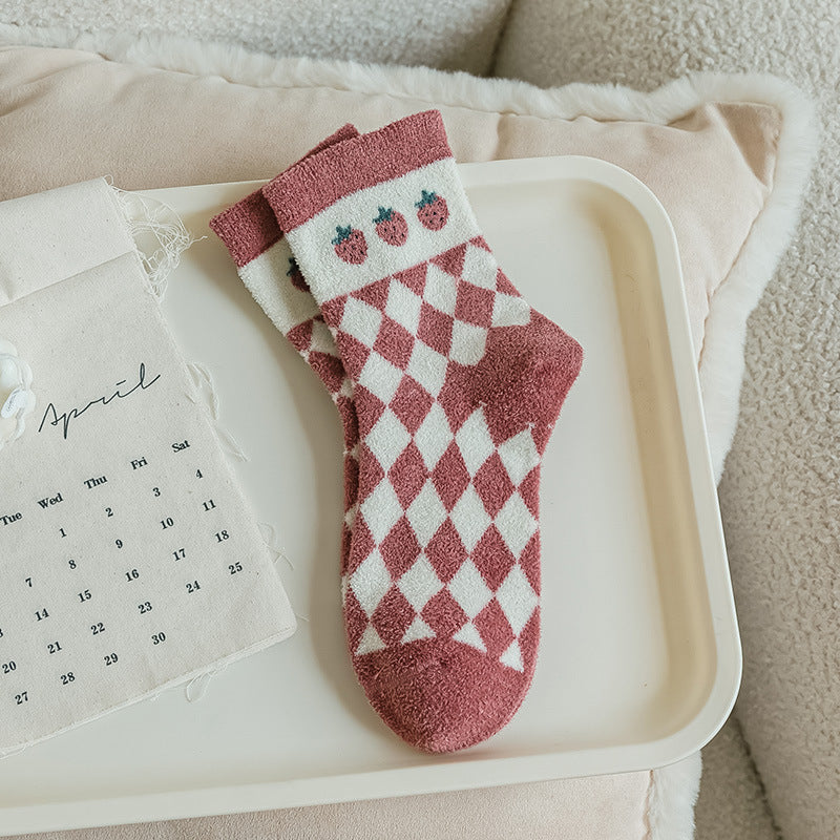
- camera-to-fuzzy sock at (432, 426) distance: 621 millimetres
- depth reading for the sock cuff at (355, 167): 620 millimetres
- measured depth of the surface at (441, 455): 617 millimetres
